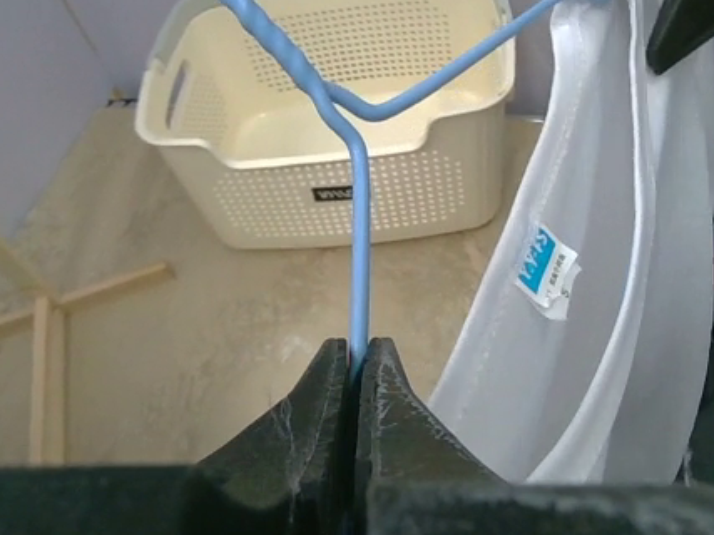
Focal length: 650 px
The surface at 385,97 lies at a distance from the surface at 355,365 of about 77 cm.
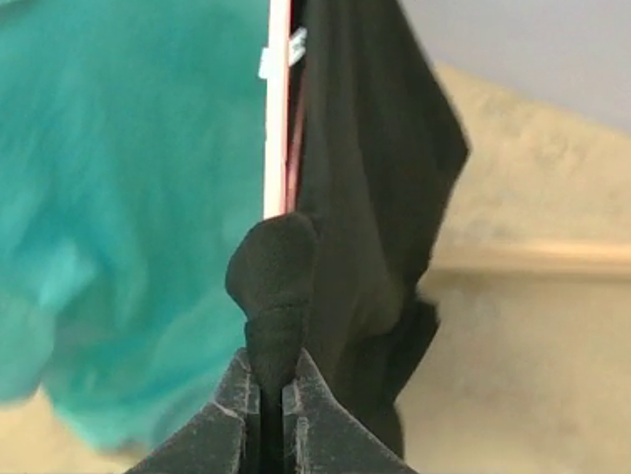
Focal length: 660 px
The surface at 466,90 lies at a distance from the surface at 226,403 of about 76 cm.
